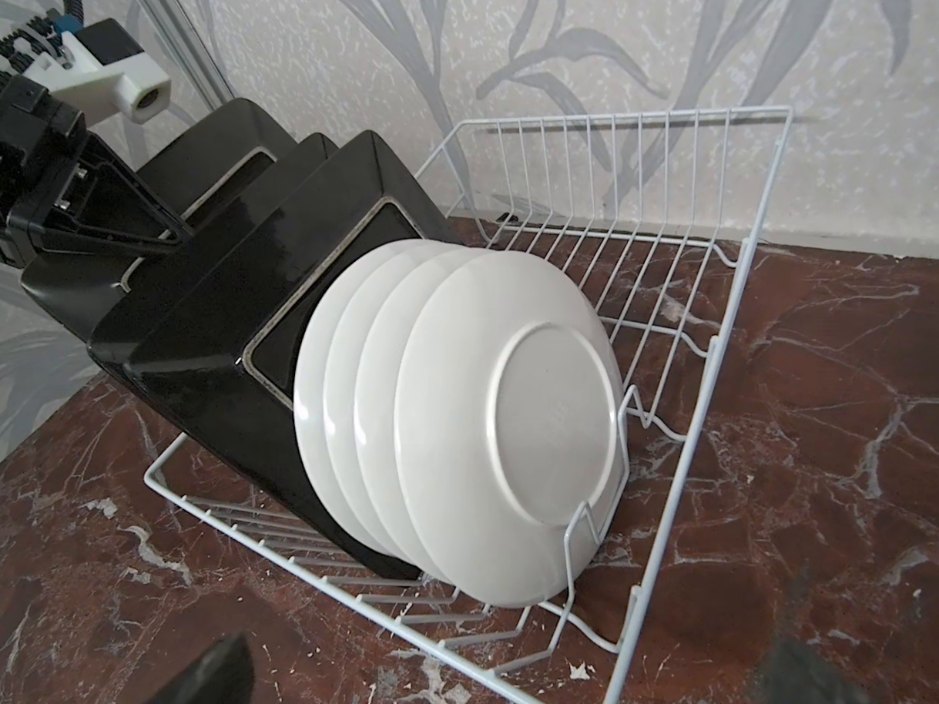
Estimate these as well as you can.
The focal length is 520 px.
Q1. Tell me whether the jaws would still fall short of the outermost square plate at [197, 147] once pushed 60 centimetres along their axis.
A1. nope

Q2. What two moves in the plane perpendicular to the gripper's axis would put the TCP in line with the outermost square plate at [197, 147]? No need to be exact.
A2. 8 inches to the left / 2 inches up

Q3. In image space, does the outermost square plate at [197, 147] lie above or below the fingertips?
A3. above

